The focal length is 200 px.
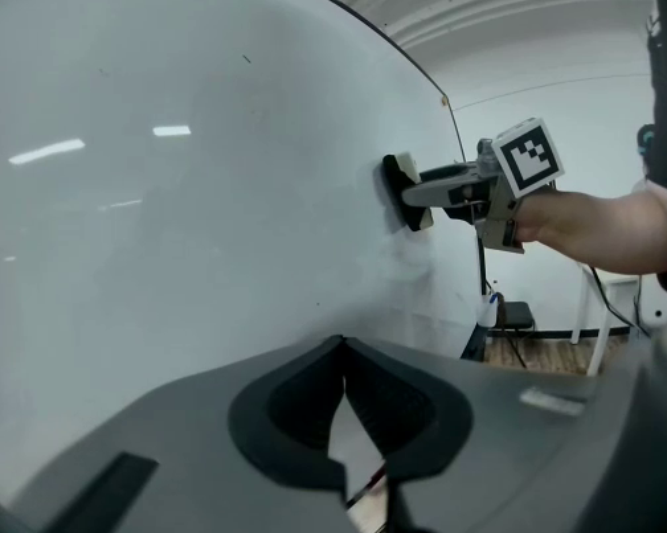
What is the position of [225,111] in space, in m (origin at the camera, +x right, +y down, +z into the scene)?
(-0.091, -0.125, 0.124)

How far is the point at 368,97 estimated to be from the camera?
0.243 meters

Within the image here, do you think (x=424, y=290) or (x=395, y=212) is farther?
(x=424, y=290)

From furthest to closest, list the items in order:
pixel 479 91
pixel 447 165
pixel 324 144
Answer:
1. pixel 479 91
2. pixel 447 165
3. pixel 324 144

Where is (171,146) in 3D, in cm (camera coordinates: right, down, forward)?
(-11.7, -8.1, 10.3)

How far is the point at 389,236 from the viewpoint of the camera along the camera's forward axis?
10.70 inches

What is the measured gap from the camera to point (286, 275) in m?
0.172

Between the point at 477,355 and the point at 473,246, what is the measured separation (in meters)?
0.363

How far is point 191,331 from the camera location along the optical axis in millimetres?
123

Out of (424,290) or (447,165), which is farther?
(424,290)

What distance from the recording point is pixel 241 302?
0.147 meters

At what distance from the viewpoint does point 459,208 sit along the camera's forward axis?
10.00 inches

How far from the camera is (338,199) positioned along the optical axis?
0.208 metres

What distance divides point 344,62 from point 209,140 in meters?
0.253

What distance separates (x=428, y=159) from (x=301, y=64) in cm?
33.1

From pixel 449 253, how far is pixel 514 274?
1588 mm

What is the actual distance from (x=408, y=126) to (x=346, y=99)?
0.599ft

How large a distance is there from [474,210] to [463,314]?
42.3 centimetres

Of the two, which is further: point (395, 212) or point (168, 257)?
point (395, 212)

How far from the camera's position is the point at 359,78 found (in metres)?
0.230

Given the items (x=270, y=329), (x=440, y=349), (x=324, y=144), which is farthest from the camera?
(x=440, y=349)

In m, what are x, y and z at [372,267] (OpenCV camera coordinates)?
(0.049, 0.002, 0.247)

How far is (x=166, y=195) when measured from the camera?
10.7cm
